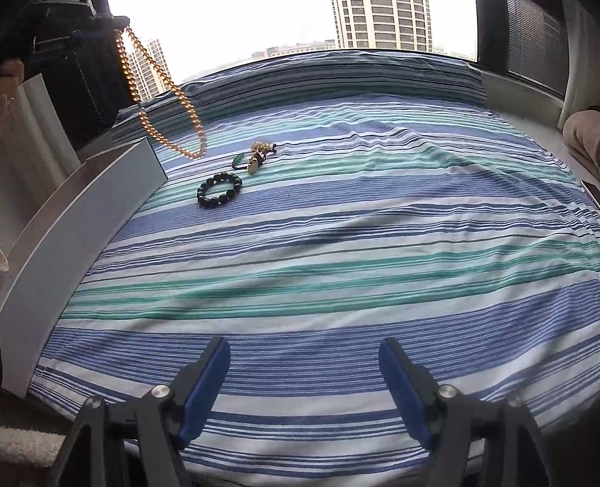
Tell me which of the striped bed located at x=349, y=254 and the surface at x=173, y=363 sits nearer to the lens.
The surface at x=173, y=363

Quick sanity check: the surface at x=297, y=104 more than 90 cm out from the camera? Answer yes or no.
No

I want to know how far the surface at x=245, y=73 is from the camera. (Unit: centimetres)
52.8 cm

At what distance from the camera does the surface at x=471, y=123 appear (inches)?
15.5 in

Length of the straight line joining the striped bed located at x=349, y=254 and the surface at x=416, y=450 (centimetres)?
16.2 cm

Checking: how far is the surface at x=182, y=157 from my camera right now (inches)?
17.6 in

